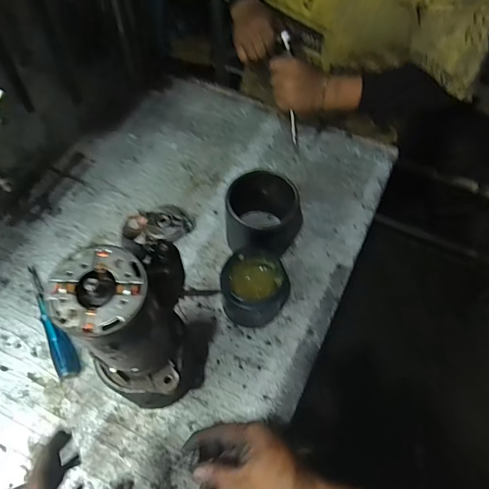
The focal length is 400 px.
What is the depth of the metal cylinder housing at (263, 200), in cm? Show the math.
Edges: (265, 170), (266, 250)
True size ≈ 12.9 cm
Size in the image = √((266 - 265)² + (250 - 170)²) = 80 px
Depth = focal length × true size / size in the image = 400 × 12.9 / 80 = 64.5 cm
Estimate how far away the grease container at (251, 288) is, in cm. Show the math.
Edges: (254, 249), (254, 328)
True size ≈ 11.6 cm
Size in the image = 328 - 249 = 79 px
Depth = focal length × true size / size in the image = 400 × 11.6 / 79 = 58.7 cm
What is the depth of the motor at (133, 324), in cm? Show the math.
Edges: (157, 241), (157, 407)
True size ≈ 16.0 cm
Size in the image = 407 - 241 = 166 px
Depth = focal length × true size / size in the image = 400 × 16.0 / 166 = 38.6 cm
